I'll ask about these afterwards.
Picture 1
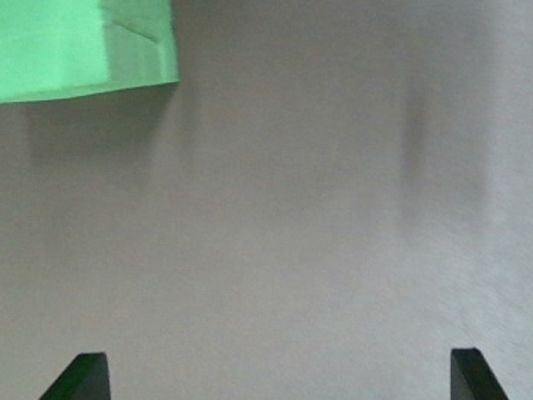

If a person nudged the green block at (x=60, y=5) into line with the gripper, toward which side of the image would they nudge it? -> Right
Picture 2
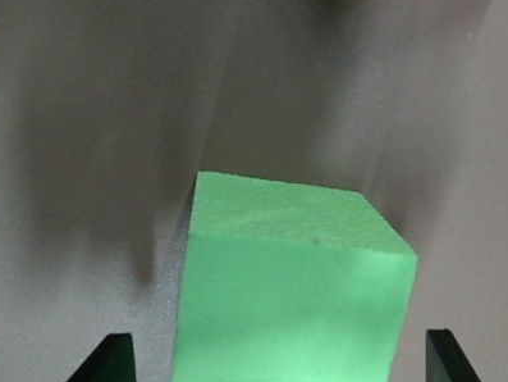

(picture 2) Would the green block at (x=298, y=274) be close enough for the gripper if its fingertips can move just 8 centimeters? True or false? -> True
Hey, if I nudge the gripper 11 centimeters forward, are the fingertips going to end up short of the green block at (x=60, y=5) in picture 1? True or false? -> False
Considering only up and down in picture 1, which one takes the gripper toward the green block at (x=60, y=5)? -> Up
